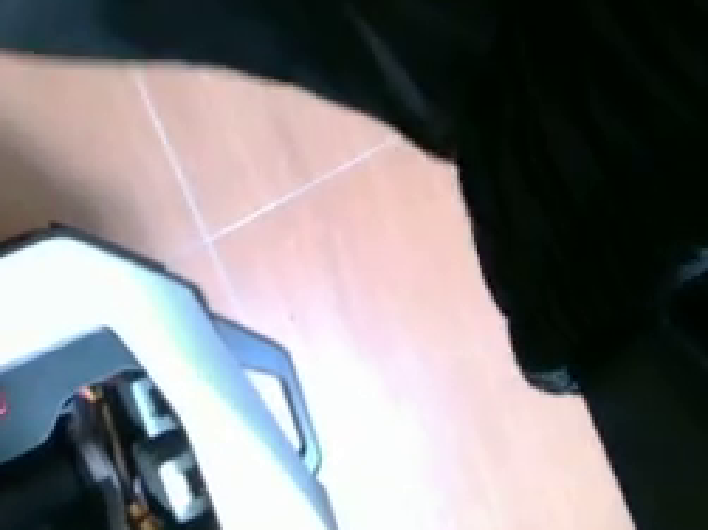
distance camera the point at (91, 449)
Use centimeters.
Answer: 92.3 centimeters.
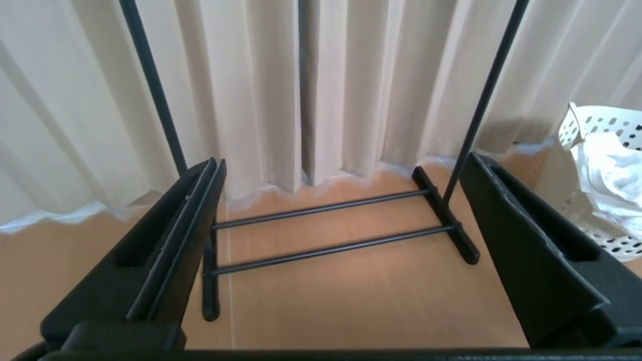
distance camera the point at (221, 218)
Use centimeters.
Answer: 108.1 centimeters.
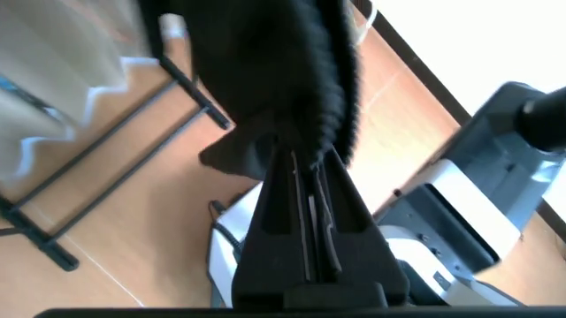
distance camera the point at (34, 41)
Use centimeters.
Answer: 71.6 centimeters.
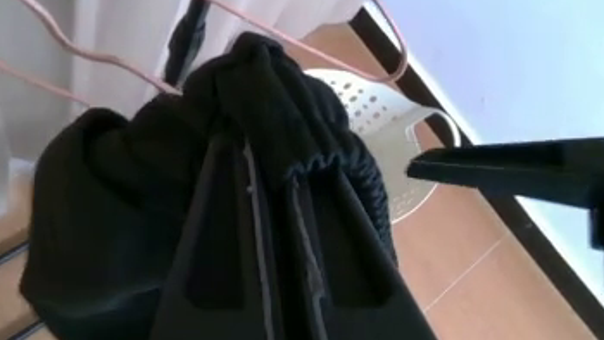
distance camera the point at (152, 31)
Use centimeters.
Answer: 101.2 centimeters.
